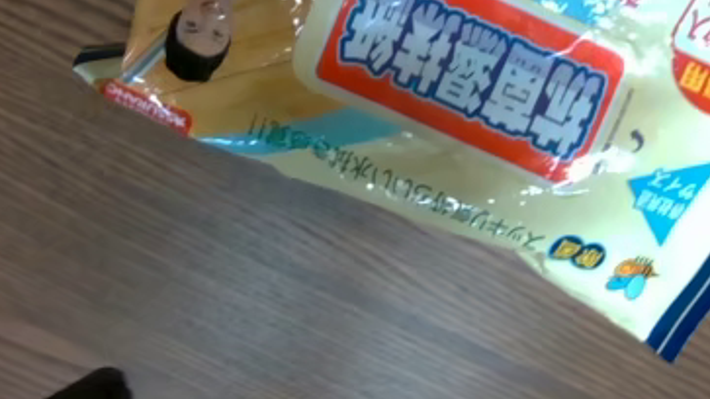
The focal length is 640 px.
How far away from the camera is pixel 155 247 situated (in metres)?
0.27

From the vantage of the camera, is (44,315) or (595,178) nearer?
(595,178)

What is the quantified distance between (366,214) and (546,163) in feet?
0.27

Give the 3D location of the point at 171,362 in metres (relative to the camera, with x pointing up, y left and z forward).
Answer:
(-0.072, 0.081, 0.294)

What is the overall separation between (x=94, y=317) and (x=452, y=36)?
20.5 centimetres

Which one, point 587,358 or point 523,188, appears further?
point 587,358

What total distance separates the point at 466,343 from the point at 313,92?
0.429ft

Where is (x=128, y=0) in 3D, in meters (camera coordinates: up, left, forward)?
(0.070, 0.079, 0.230)

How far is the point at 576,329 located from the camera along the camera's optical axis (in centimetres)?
24.8

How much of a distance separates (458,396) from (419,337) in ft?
0.11

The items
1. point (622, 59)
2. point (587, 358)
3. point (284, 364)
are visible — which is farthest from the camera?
point (284, 364)

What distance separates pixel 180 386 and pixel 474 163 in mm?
185

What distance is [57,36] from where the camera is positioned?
0.24 metres

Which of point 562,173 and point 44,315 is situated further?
point 44,315

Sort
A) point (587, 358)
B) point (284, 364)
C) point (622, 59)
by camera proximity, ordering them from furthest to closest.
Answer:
point (284, 364) → point (587, 358) → point (622, 59)

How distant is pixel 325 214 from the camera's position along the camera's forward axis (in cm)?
24.9

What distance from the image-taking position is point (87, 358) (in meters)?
0.30

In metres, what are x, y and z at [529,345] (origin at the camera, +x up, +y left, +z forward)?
(-0.059, -0.071, 0.255)

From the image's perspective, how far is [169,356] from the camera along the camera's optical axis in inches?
11.51

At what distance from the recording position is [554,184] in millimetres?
187

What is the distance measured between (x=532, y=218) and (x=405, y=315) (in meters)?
0.09

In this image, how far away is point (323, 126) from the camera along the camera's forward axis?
18.6 cm

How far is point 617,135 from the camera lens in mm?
181
